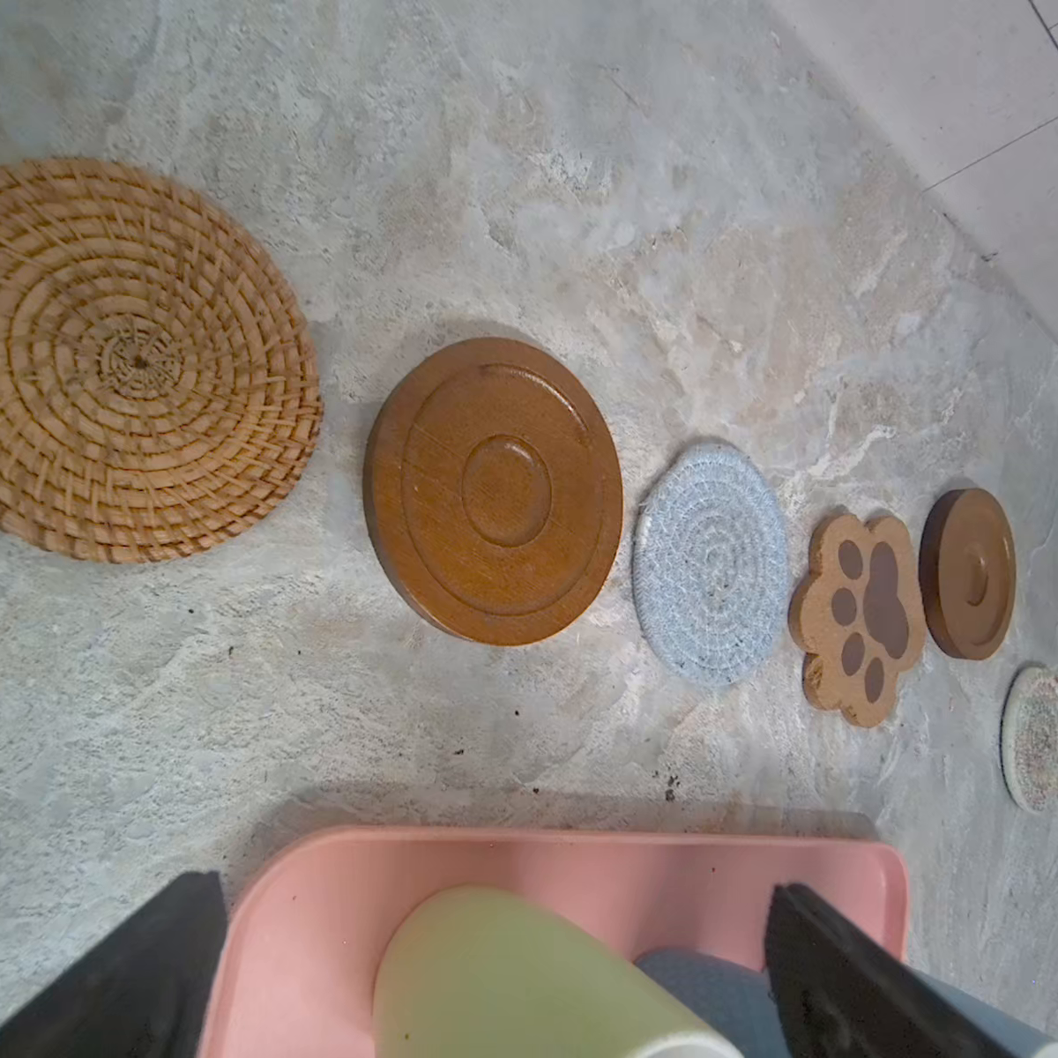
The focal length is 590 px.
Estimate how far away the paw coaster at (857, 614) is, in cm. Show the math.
Actual size ≈ 12.0 cm
Opposite edges: (840, 514), (873, 725)
Size in pixels = √((873 - 840)² + (725 - 514)²) = 214 px
Distance from the camera = focal length · actual size / size in pixels = 590 · 12.0 / 214 = 33.1 cm
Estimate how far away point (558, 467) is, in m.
0.242
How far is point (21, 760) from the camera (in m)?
0.162
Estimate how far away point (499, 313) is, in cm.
23.8
